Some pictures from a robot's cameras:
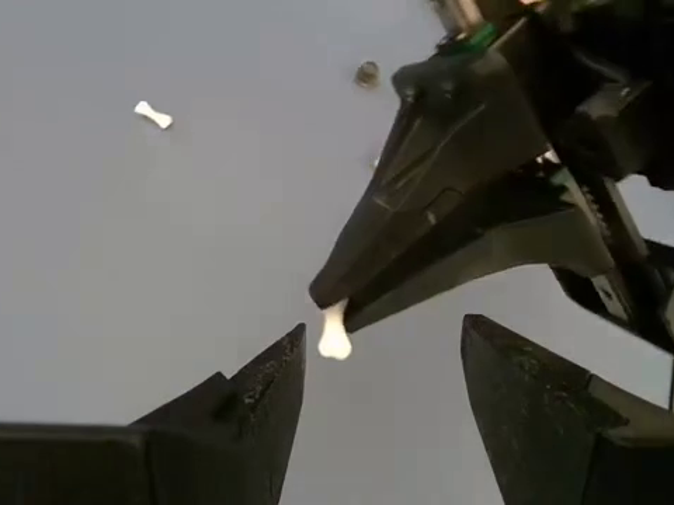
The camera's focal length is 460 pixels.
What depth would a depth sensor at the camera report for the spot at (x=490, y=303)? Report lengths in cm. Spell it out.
Thirty-four centimetres.
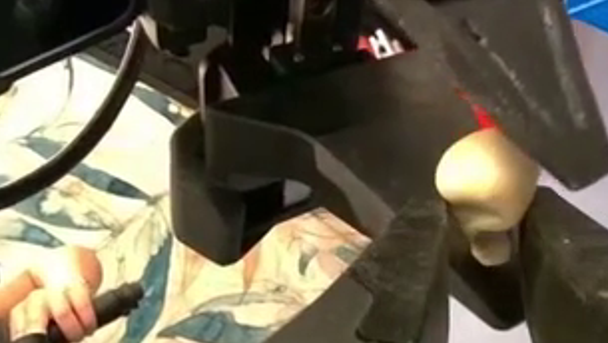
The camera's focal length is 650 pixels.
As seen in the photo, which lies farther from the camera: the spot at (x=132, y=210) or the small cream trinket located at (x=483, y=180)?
The spot at (x=132, y=210).
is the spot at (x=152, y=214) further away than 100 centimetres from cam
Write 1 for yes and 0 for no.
1
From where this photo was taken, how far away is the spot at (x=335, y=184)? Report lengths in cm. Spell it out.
Fourteen centimetres.
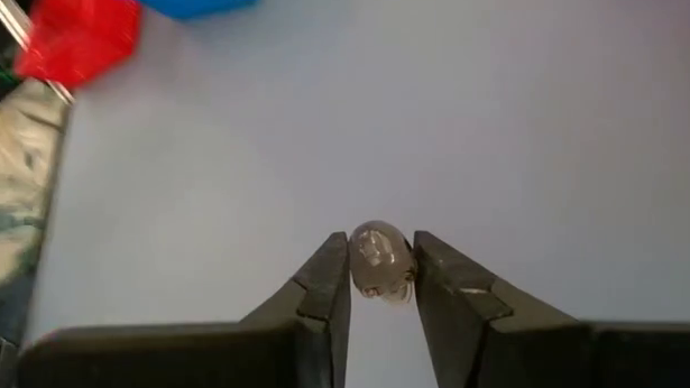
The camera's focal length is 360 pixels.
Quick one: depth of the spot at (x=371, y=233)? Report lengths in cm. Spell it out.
Nine centimetres.
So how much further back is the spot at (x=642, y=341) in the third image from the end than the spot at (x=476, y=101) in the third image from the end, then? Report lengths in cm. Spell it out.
Twenty-six centimetres.
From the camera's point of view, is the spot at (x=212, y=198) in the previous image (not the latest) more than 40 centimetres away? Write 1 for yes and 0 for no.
0
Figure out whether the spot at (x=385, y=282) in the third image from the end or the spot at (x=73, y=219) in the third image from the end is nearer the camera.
The spot at (x=385, y=282) in the third image from the end.
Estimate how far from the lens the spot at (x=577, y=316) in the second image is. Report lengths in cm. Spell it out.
Seven centimetres.
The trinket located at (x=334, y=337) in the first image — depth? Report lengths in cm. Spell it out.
Thirteen centimetres.
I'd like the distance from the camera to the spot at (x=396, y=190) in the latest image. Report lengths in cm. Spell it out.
Twenty centimetres.
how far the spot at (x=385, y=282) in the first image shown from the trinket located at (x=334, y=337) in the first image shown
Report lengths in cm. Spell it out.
Two centimetres.
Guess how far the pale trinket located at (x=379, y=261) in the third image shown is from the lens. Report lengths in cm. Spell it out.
Nine centimetres.
